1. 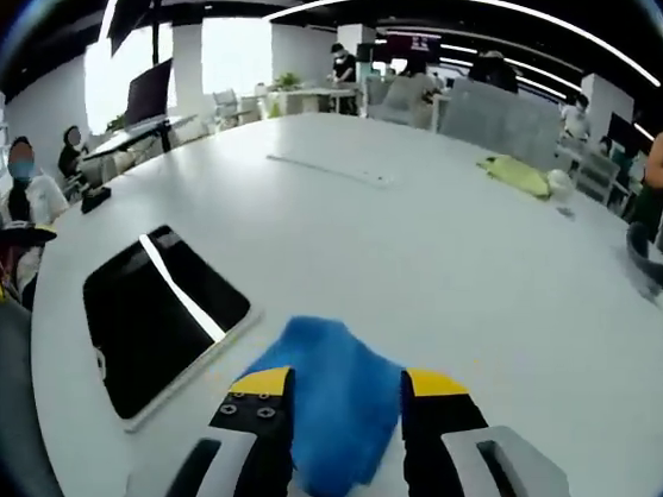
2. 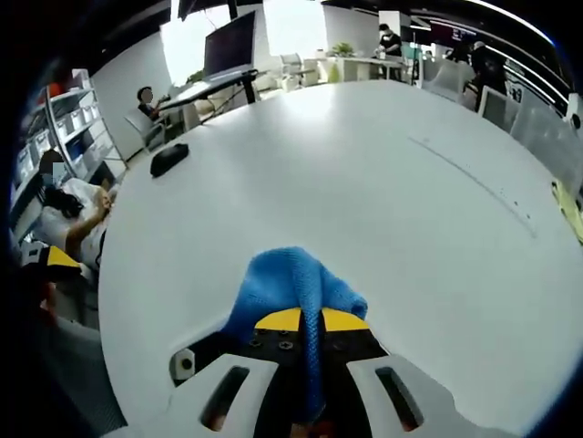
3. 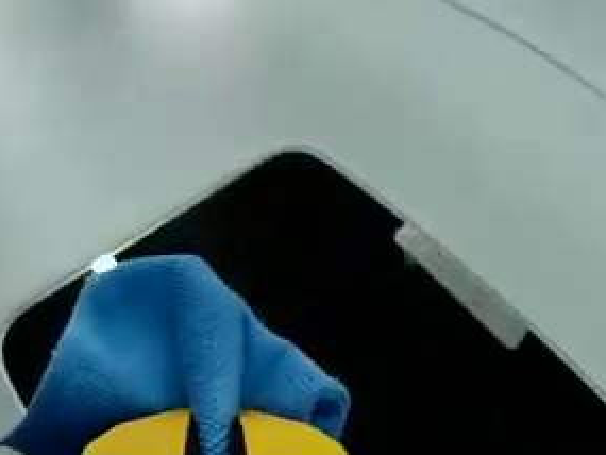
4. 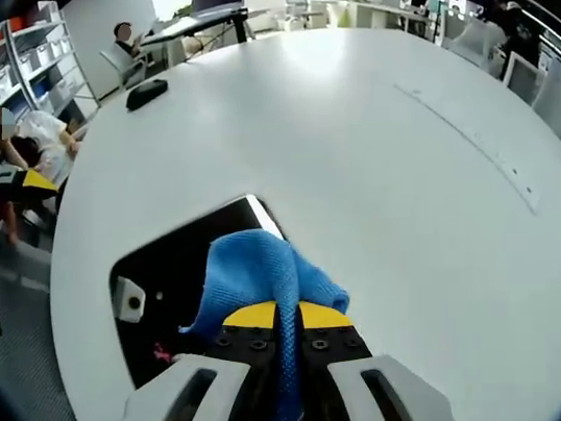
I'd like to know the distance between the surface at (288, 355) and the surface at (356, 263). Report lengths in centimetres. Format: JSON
{"result_cm": 8.3}

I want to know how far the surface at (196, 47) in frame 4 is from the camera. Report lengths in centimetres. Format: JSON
{"result_cm": 268.8}

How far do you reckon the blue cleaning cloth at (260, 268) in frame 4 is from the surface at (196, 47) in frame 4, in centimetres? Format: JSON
{"result_cm": 397.1}

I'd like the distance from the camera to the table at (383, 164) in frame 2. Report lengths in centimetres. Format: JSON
{"result_cm": 23.3}

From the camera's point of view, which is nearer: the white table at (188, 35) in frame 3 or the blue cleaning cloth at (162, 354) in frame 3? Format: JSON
{"result": "blue cleaning cloth"}

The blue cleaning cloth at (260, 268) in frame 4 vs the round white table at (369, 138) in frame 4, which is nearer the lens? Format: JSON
{"result": "blue cleaning cloth"}

